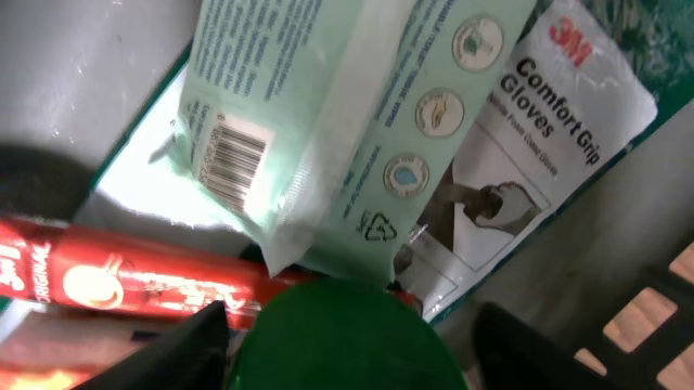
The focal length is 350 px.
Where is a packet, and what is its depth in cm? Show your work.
Pixel: (293, 57)
Endpoints: (185, 84), (358, 142)
Span in the image = sqrt((358 - 185)**2 + (142 - 84)**2) = 182 px
Actual span ~ 4.7 cm
Distance from the camera = focal length * actual span / span in the image = 350 * 4.7 / 182 = 9.0 cm
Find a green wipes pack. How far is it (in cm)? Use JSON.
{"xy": [461, 33], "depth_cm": 8.9}
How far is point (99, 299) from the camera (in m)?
0.11
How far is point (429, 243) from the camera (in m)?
0.14
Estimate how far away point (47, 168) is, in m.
0.11
